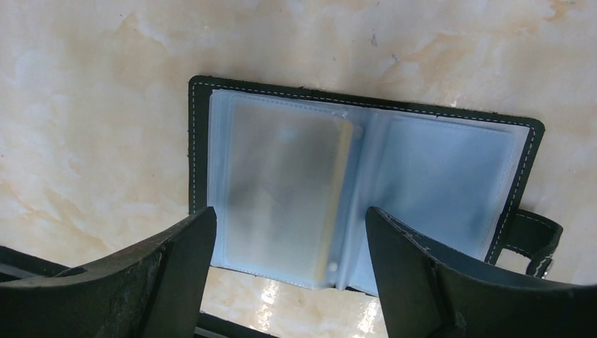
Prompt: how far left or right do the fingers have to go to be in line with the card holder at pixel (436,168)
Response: 6.4 centimeters right

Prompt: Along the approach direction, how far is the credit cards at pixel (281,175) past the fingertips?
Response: 1.1 centimeters

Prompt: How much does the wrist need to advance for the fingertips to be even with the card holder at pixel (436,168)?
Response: 0.6 centimeters

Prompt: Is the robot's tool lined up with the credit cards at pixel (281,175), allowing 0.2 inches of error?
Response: no

